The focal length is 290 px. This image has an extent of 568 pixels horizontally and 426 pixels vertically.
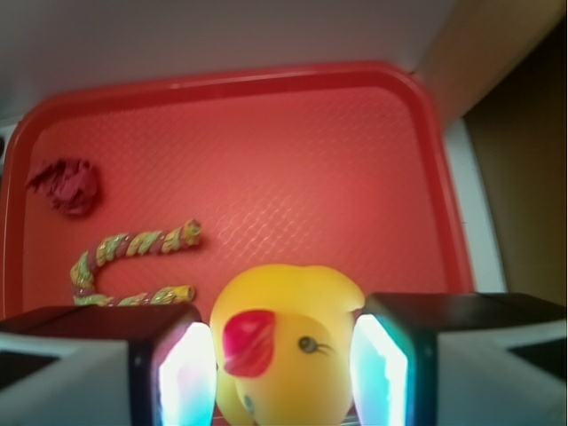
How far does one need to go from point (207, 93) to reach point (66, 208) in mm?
167

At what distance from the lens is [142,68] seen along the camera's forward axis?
272mm

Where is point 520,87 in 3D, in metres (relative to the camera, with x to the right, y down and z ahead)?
(0.204, -0.106, 0.216)

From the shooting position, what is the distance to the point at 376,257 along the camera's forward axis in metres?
0.253

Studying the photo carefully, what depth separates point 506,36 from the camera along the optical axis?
177mm

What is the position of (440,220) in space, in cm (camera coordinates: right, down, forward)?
(15.3, 0.3, 25.7)

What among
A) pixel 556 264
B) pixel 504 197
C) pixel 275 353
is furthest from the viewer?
pixel 504 197

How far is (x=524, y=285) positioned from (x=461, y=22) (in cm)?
22.9

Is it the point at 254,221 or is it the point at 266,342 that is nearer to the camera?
the point at 266,342

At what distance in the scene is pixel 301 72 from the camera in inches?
10.92

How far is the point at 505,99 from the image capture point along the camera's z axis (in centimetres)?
23.4

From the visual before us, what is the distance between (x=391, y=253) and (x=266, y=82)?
197 millimetres

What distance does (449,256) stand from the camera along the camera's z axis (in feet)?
0.817

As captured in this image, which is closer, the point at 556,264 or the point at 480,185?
the point at 556,264

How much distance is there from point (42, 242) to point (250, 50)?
0.266 metres

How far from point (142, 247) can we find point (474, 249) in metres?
0.299

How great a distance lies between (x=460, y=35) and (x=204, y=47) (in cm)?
21.7

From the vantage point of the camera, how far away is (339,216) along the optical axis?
0.261 meters

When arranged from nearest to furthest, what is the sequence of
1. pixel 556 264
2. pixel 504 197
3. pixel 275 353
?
1. pixel 275 353
2. pixel 556 264
3. pixel 504 197

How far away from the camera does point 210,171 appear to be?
0.272 metres

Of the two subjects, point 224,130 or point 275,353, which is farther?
point 224,130

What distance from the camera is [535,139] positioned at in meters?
0.212

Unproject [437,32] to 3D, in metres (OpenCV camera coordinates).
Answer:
(0.151, -0.166, 0.246)
